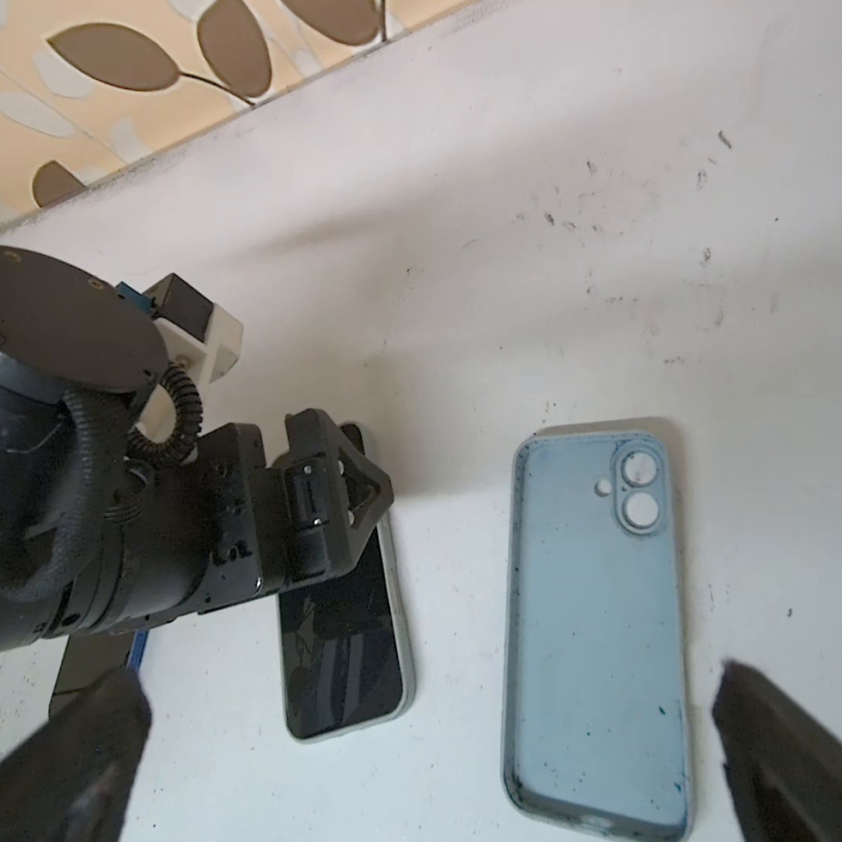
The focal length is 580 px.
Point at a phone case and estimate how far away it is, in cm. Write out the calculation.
Position in the image: (594, 621)
Edge pixels: (507, 646), (682, 638)
Span in pixels = √((682 - 507)² + (646 - 638)²) = 175 px
Physical span ≈ 7.5 cm
Distance = focal length · physical span / span in pixels = 580 · 7.5 / 175 = 24.9 cm
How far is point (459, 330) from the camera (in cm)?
34.9
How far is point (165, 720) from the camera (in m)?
0.345
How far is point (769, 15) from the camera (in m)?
0.329
